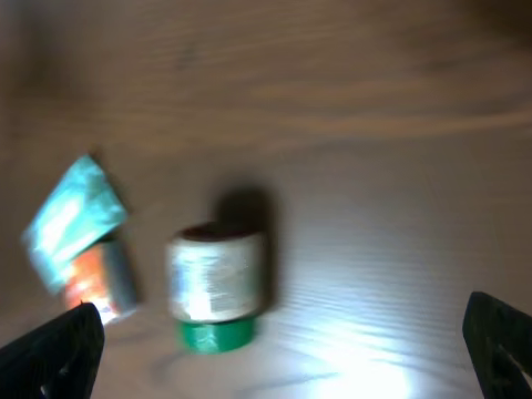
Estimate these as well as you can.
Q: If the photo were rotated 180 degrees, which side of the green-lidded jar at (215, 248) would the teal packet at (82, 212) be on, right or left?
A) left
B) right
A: B) right
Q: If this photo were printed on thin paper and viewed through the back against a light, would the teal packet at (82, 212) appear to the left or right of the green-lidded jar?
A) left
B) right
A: B) right
